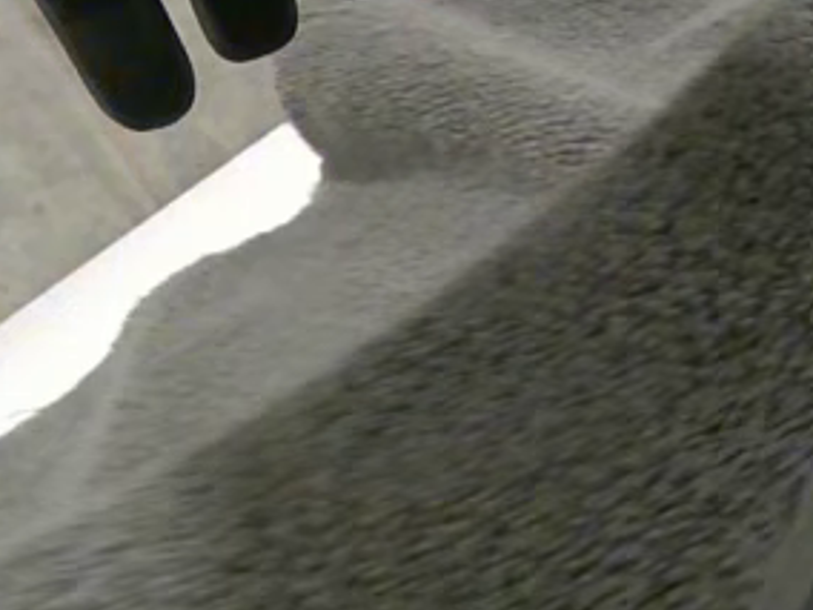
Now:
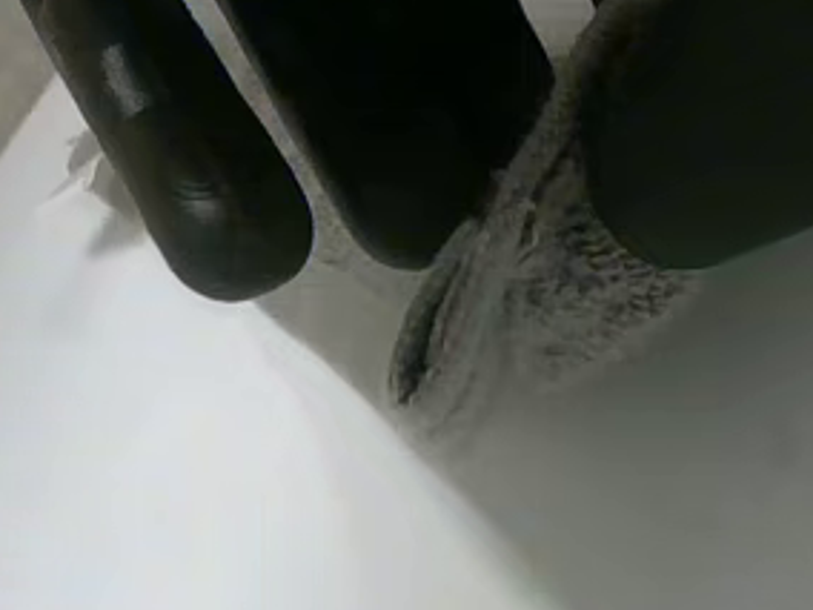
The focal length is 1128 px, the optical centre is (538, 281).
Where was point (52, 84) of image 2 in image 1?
out of view
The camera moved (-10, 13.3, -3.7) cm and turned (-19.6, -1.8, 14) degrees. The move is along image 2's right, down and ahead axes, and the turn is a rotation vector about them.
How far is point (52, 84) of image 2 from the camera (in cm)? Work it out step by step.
Match in image 1: out of view, so can't triangulate
Estimated depth ≈ 61.2 cm
